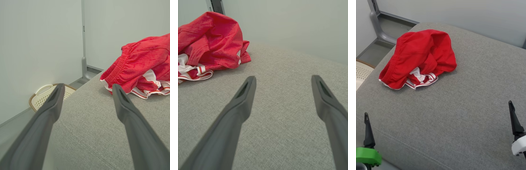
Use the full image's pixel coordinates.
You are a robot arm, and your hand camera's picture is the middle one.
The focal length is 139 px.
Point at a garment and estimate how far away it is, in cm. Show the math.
Pixel: (197, 45)
Opposite edges: (179, 27), (208, 78)
Size in the image = sqrt((208 - 179)^2 + (78 - 27)^2) = 59 px
True size: about 13.4 cm
Distance = focal length * true size / size in the image = 139 * 13.4 / 59 = 31.6 cm
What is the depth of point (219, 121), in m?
0.07
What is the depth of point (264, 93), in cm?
28.0
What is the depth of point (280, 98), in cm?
26.6
